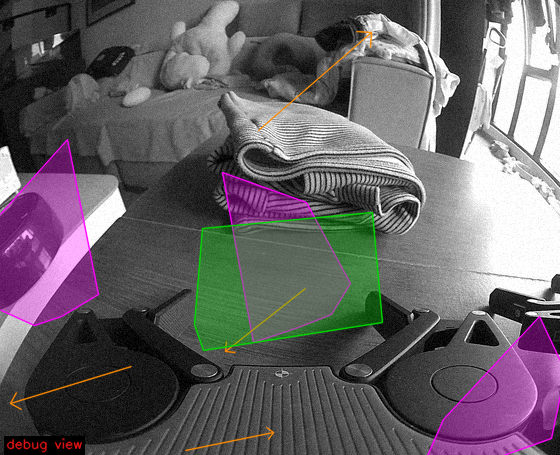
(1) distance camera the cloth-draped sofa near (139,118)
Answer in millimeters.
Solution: 922 millimeters.
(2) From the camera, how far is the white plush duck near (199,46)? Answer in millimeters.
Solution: 1110 millimeters.
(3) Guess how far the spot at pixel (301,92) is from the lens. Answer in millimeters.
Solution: 823 millimeters.
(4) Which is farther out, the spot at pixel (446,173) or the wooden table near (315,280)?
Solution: The spot at pixel (446,173).
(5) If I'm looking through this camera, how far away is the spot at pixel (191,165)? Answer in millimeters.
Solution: 309 millimeters.
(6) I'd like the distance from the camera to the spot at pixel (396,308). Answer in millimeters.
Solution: 107 millimeters.
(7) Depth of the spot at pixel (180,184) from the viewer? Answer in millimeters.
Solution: 273 millimeters.
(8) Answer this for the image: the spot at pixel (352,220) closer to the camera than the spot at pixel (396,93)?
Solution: Yes.
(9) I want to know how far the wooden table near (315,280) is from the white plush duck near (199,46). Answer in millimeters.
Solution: 1471 millimeters.
